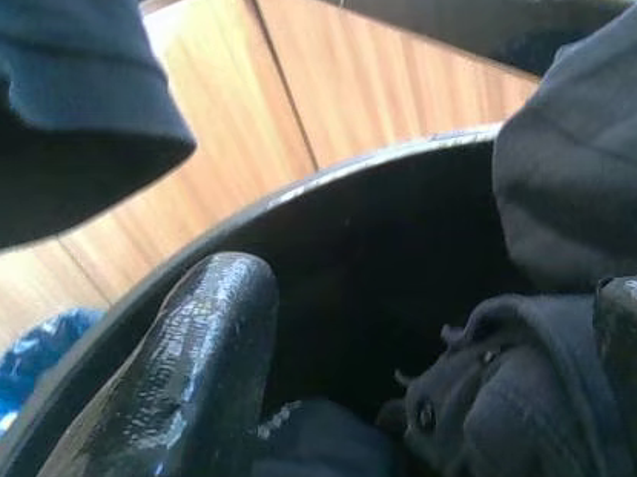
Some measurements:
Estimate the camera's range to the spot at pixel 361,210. Somewhere near 27.4 centimetres.
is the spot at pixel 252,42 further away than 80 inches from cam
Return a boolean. false
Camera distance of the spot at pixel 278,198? Roughly 26.9 centimetres.
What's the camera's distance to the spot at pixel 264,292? Looks like 9.5 centimetres.
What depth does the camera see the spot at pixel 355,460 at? Roughly 24.2 centimetres from the viewpoint.
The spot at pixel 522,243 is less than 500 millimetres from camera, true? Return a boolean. true
